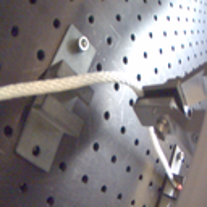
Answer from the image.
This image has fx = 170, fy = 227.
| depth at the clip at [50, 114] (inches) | 3.8 |
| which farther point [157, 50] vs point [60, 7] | point [157, 50] |
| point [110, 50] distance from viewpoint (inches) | 6.3 |
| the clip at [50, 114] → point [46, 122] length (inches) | 1.0 |
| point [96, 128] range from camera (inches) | 6.0 |
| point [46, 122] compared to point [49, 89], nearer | point [49, 89] |
